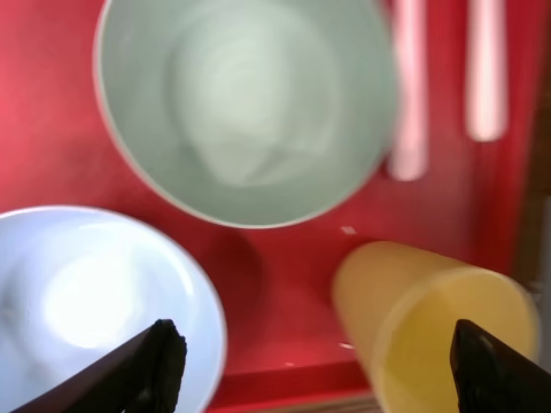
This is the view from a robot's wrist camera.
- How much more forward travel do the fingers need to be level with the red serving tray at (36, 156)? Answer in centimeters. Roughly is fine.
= 9
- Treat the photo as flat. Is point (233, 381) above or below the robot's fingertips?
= below
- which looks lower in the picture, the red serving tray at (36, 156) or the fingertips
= the fingertips
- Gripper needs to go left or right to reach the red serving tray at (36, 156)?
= left
